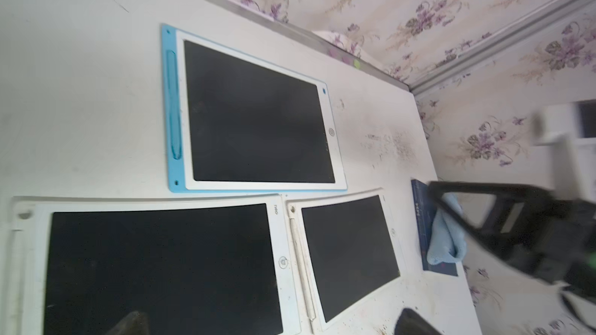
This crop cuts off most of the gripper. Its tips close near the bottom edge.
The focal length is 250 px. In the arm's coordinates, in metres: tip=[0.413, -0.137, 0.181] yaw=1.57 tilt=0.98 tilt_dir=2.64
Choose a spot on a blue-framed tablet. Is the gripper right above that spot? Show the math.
Blue-framed tablet: at (255, 113)
Going straight down, the gripper lands at: (161, 296)
Error right in the image: about 0.092 m
Error up in the image: about 0.213 m
Image right, in the arm's axes = (cos(yaw), sin(yaw)) = (cos(1.57), sin(1.57)) = (0.001, 1.000)
Image up, in the arm's axes = (-sin(yaw), cos(yaw)) = (-1.000, 0.001)
Move = error right * image right + error up * image up = 0.092 * (0.001, 1.000) + 0.213 * (-1.000, 0.001) = (-0.213, 0.092) m
New position = tip + move = (0.413, -0.137) + (-0.213, 0.092) = (0.200, -0.045) m
Distance to move = sqrt((-0.213)^2 + 0.092^2) = 0.232 m
Lined up (within 0.02 m)? 0.232 >= 0.02, so no
